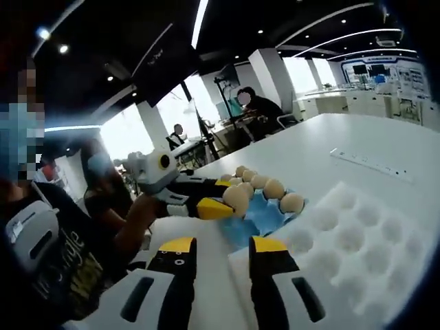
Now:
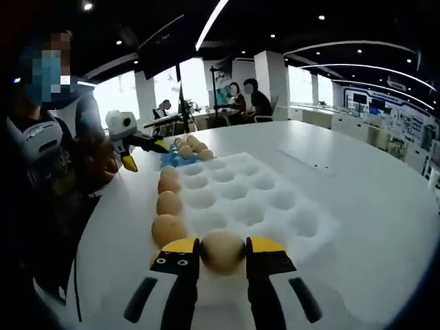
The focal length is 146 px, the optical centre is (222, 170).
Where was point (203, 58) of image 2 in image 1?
[199, 73]
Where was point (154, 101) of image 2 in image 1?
[164, 128]
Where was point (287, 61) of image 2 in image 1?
[281, 54]
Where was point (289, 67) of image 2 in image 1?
[284, 58]
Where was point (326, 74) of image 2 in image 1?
[320, 55]
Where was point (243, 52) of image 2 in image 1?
[237, 57]
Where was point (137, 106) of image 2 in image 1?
[149, 137]
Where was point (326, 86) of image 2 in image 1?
[324, 67]
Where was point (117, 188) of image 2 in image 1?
hidden
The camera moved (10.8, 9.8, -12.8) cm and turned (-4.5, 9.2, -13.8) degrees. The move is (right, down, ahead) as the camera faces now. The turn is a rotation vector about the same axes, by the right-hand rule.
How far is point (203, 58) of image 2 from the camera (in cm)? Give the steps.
Match in image 1: (199, 73)
Lens distortion: too large to triangulate
Depth: about 376.7 cm
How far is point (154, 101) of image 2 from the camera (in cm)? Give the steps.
Match in image 1: (164, 128)
Lens distortion: too large to triangulate
Depth: about 401.2 cm
